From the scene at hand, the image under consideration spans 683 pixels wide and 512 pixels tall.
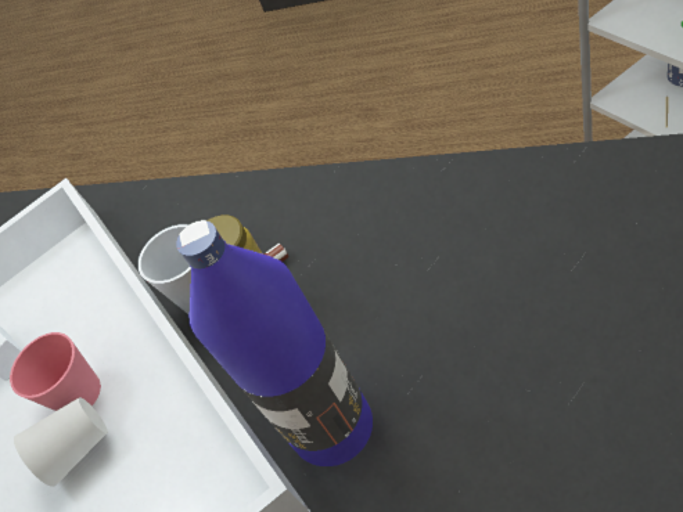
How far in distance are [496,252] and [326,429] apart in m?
0.287

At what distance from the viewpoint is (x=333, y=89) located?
7.882 ft

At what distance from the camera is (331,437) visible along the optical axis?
0.646 meters

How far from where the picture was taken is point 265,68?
8.516ft

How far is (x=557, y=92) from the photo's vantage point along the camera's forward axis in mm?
2085

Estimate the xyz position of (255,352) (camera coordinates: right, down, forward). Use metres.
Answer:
(-0.064, 0.071, 0.520)

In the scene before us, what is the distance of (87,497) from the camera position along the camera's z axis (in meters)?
0.741

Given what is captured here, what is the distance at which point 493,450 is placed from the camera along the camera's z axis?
655 mm

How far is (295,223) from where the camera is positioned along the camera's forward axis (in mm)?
903

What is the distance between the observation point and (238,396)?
2.522ft

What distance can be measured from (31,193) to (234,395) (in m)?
0.582

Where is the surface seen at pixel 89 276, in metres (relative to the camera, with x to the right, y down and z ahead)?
(-0.348, 0.027, 0.955)
